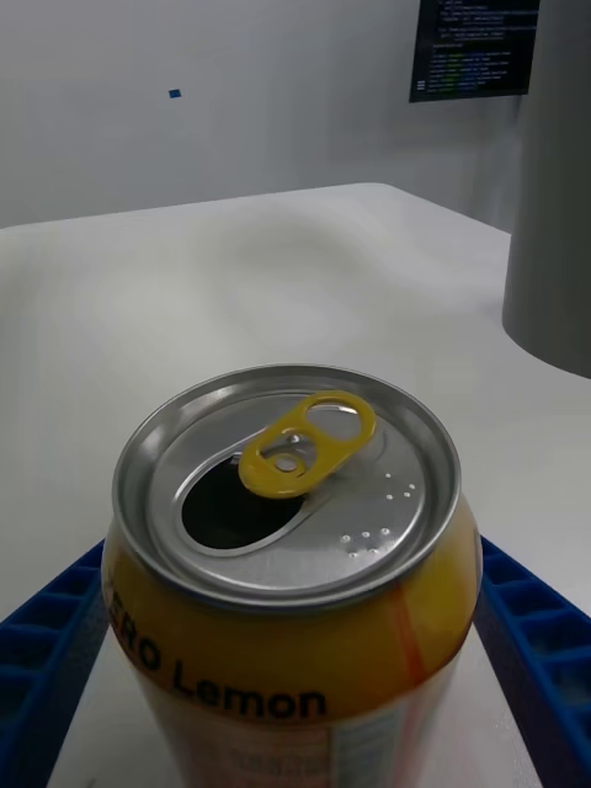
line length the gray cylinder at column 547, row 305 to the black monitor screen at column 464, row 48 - 120 centimetres
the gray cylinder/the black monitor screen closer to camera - The gray cylinder
